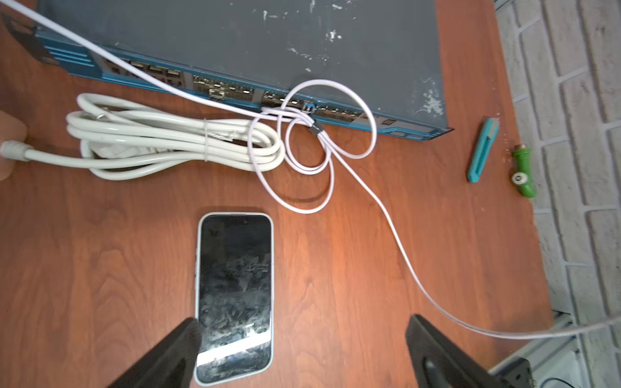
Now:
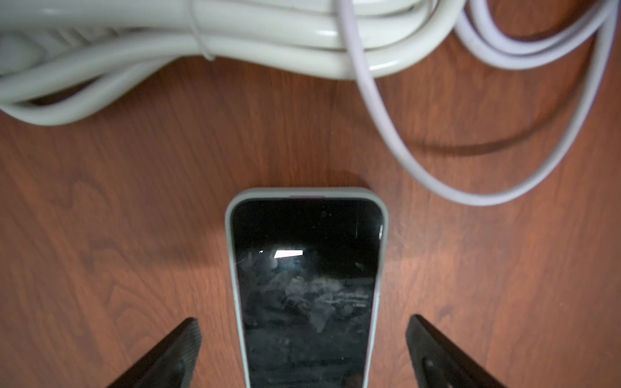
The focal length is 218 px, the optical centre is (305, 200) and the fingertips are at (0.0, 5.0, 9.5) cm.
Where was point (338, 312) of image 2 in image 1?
[254, 276]
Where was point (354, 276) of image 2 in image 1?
[261, 253]
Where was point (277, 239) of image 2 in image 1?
[223, 235]
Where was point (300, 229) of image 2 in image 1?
[235, 230]
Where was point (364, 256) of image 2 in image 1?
[265, 242]
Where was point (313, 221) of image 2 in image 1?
[241, 226]
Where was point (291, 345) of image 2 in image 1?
[227, 303]
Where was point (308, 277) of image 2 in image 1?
[238, 256]
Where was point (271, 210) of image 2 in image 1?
[222, 220]
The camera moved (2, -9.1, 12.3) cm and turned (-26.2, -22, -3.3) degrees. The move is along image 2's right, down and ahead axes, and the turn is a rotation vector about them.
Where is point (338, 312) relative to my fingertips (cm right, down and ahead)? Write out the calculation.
In image 1: (254, 276)
Lens distortion: small
Corrected for the turn = (254, 276) rotated by (26.2, 22, 3.3) degrees = (339, 171)
Disparity in y = 171 − 312 = -141 px
Pixels from centre = 171 − 200 = -29 px
Depth = (focal length × move down − pixels from centre × move ahead) / disparity = (218 × (-9.1) − (-29) × 12.3) / (-141) = (-1983.8 − (-356.7)) / (-141) = -1627.1 / (-141) = 11.5 cm
Right of the camera ≈ 1.7 cm
Down from the camera ≈ 5.6 cm
Offset = (right, down, depth) − fingertips = (1.7, 5.6, 11.5) − (0.0, 5.0, 9.5) = (1.7, 0.6, 2.0) cm
Would closing now pinch that exact spot? no
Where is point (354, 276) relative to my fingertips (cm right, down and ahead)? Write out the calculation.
In image 1: (261, 253)
Lens distortion: small
Corrected for the turn = (261, 253) rotated by (26.2, 22, 3.3) degrees = (347, 150)
Disparity in y = 150 − 276 = -126 px
Pixels from centre = 150 − 200 = -50 px
Depth = (focal length × move down − pixels from centre × move ahead) / disparity = (218 × (-9.1) − (-50) × 12.3) / (-126) = (-1983.8 − (-615)) / (-126) = -1368.8 / (-126) = 10.9 cm
Right of the camera ≈ 2.4 cm
Down from the camera ≈ 3.5 cm
Offset = (right, down, depth) − fingertips = (2.4, 3.5, 10.9) − (0.0, 5.0, 9.5) = (2.4, -1.5, 1.4) cm
Would closing now pinch that exact spot? no
